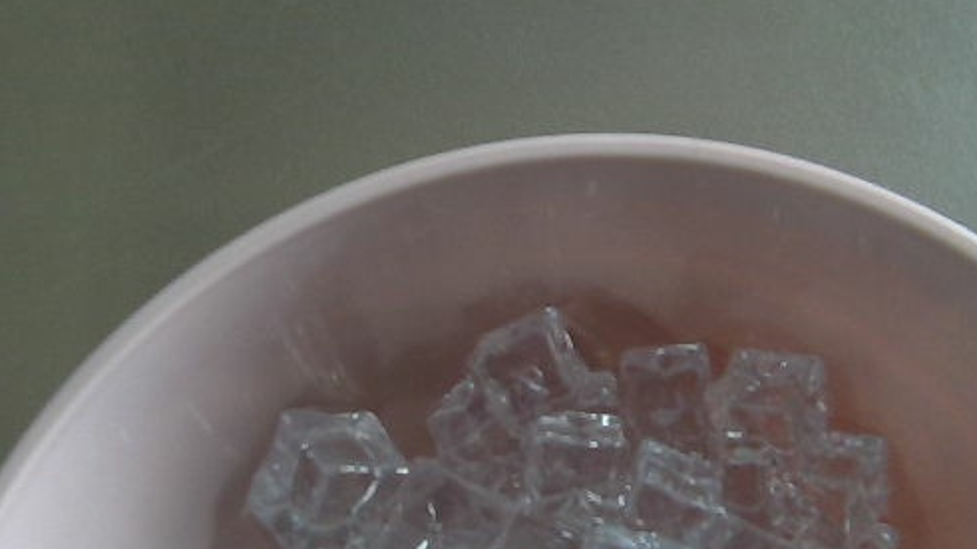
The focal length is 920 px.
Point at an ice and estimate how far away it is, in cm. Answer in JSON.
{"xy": [661, 378], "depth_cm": 19.3}
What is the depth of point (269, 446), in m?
0.186
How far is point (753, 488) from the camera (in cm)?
18.9
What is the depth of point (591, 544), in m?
0.182
